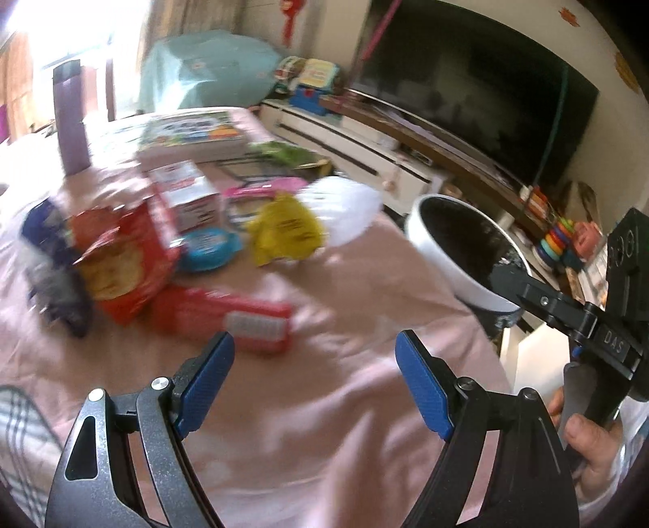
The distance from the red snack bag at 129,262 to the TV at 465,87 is 134.5 cm.
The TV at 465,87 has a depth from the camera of 77.5 cm.
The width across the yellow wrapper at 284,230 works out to 6.0 cm.
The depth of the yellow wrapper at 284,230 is 18.7 cm.
